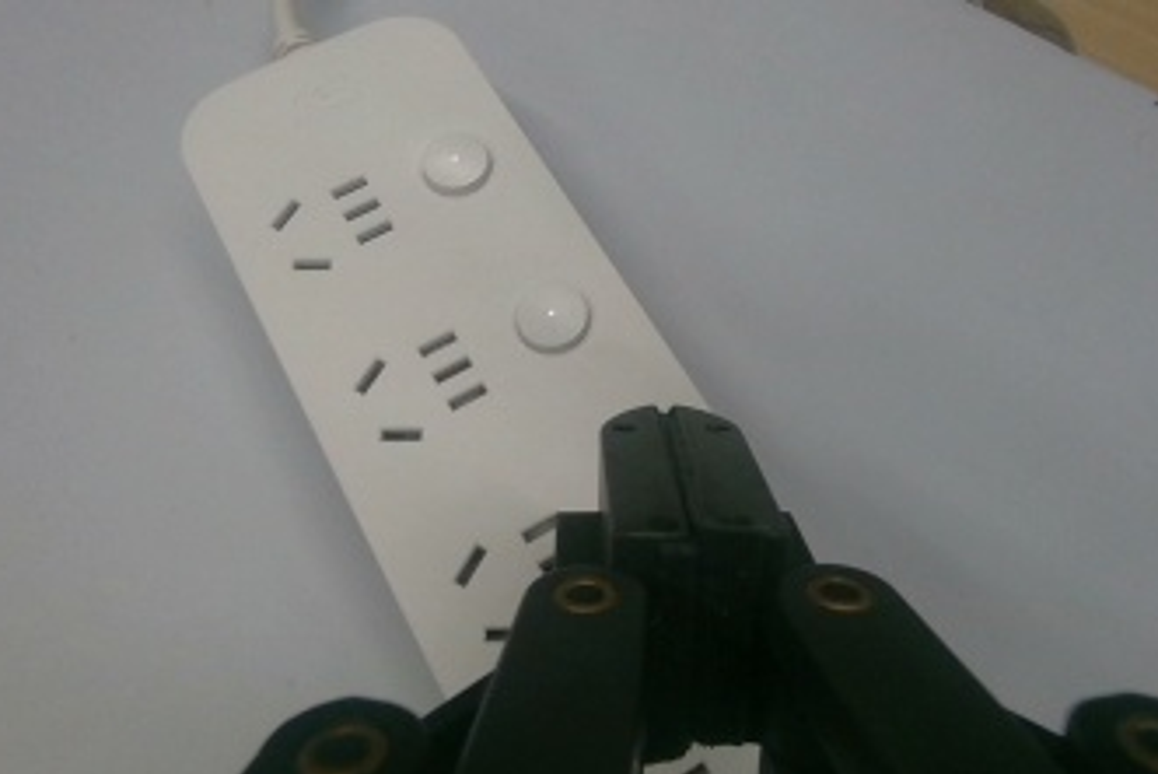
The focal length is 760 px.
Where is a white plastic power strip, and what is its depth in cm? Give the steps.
Location: (460, 327)
Edges: (306, 407), (603, 258)
Span in the image = √((603 − 306)² + (407 − 258)²) = 332 px
Physical span ≈ 6.5 cm
Depth = focal length × physical span / span in the image = 760 × 6.5 / 332 = 14.9 cm
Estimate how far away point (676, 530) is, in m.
0.075
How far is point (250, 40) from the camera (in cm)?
21.5
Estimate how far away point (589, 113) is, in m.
0.208
